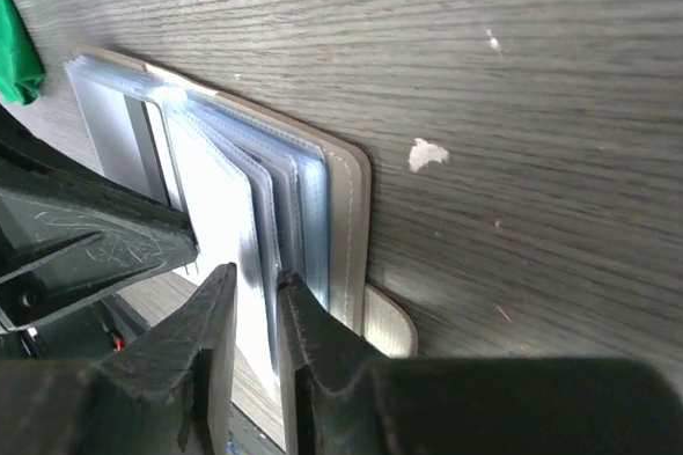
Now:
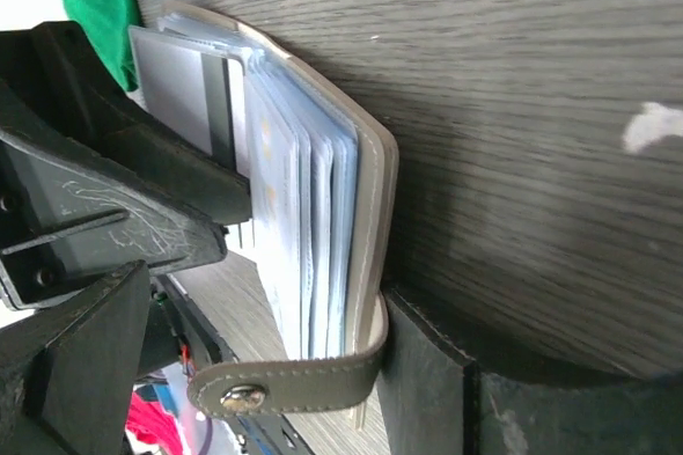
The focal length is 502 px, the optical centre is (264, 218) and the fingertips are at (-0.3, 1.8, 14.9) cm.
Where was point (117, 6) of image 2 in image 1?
[1, 23]
